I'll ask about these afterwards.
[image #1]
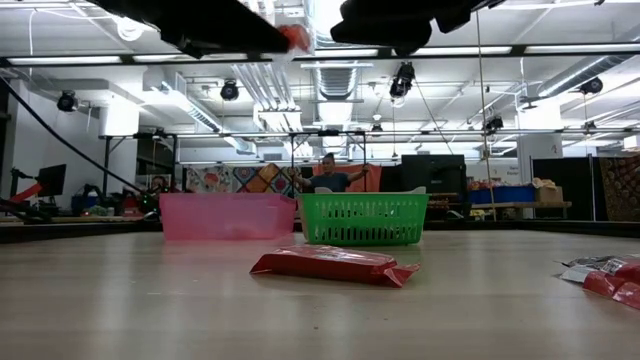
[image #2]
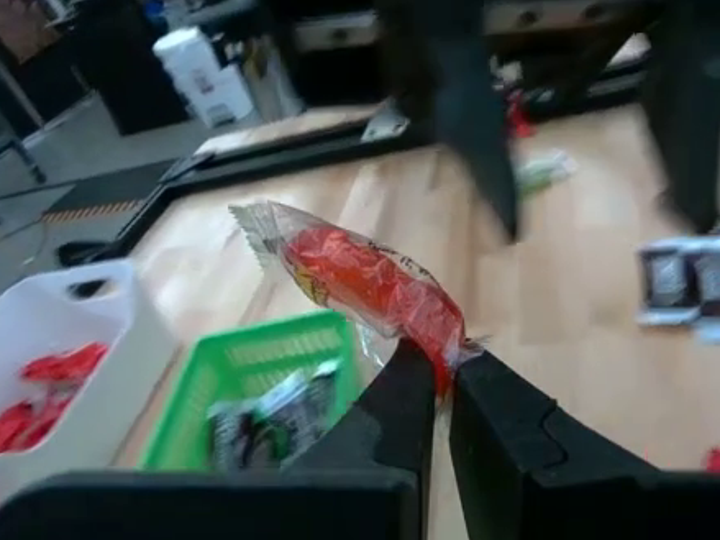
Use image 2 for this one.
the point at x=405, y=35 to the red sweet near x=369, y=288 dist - 8.5 cm
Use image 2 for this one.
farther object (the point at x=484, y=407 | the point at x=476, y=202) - the point at x=476, y=202
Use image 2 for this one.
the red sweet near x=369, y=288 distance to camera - 10.9 cm
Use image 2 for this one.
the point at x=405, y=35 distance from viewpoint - 15.3 cm
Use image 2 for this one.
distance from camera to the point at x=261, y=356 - 35.3 cm
